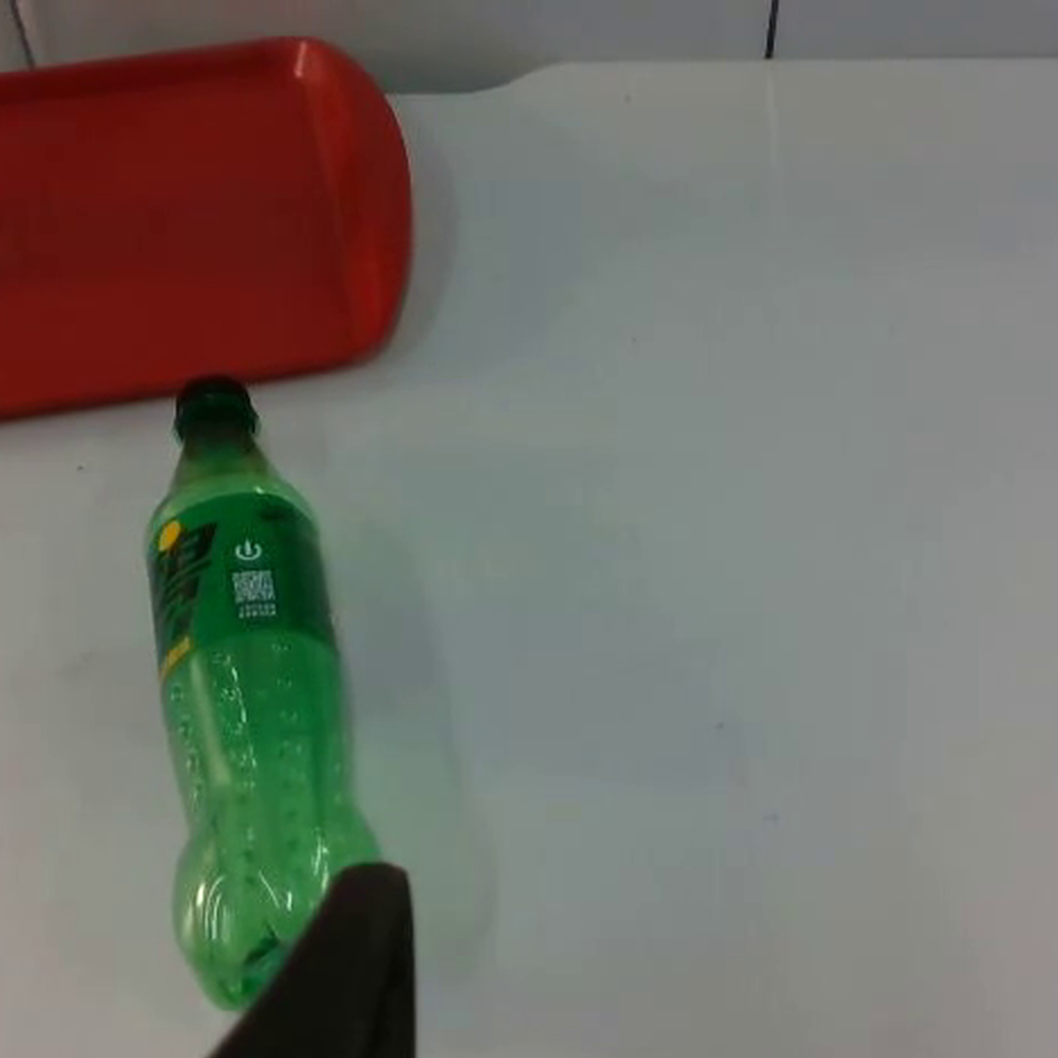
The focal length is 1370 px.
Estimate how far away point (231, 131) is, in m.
0.695
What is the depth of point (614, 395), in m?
0.567
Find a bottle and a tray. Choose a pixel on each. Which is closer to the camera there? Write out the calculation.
Bottle: at (251, 677), depth ≈ 41.2 cm
Tray: at (104, 231), depth ≈ 64.9 cm
Comparison: 41.2 < 64.9
Answer: bottle
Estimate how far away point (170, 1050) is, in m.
0.403
